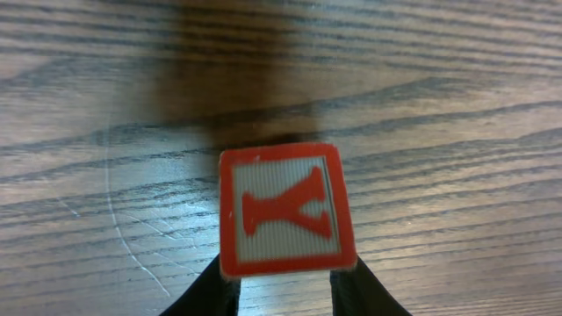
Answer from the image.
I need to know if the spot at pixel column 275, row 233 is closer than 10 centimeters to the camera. Yes.
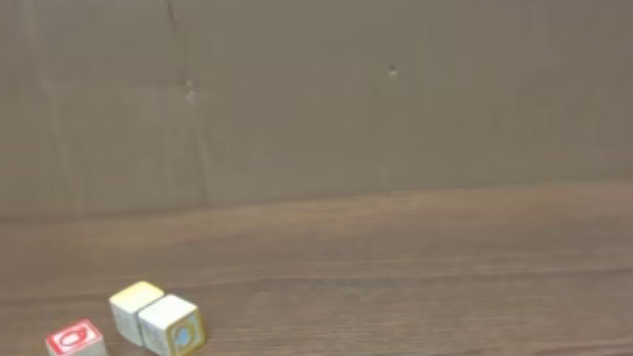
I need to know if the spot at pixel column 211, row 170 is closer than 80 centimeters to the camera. Yes.
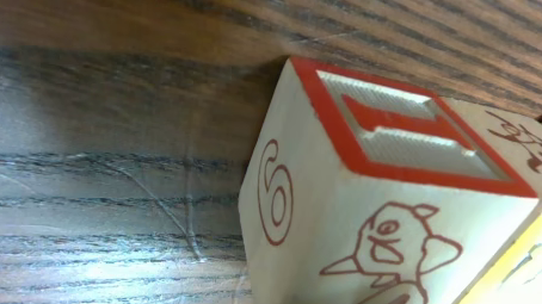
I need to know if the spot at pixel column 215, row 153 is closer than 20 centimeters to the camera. Yes.
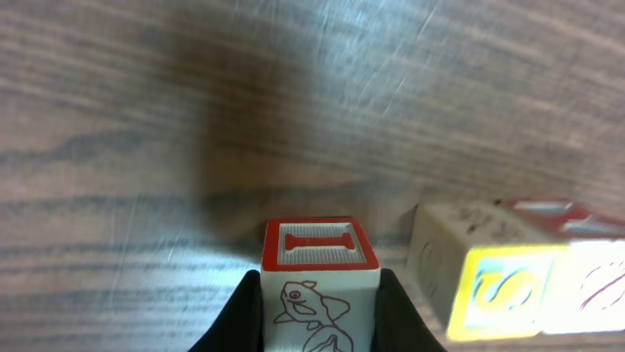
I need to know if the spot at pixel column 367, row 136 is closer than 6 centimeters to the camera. No.
